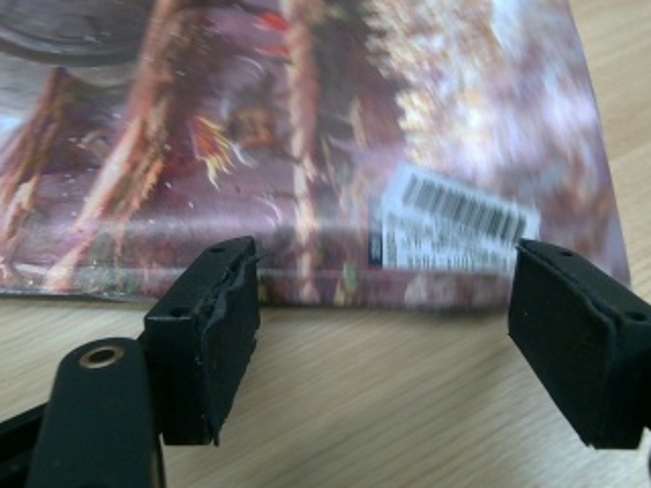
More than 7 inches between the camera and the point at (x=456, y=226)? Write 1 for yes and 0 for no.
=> 0
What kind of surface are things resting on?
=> A light wood-grain surface
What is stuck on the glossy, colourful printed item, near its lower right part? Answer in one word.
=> Sticker
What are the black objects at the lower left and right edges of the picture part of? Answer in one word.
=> Gripper
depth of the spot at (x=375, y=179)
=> about 4.8 inches
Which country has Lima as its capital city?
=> Lima is the capital city of Peru.
